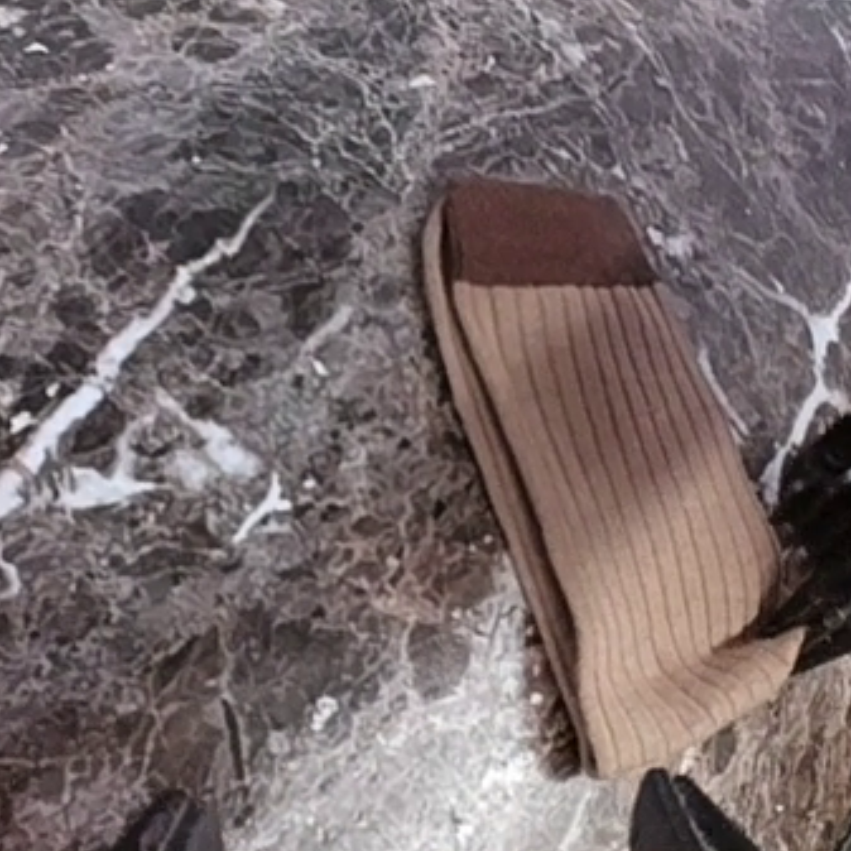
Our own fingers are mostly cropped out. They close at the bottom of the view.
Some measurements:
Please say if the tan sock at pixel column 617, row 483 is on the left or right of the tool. right
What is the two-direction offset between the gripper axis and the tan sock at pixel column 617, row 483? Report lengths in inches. 2.0 in right; 1.1 in down
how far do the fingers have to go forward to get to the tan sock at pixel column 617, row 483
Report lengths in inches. 4.8 in
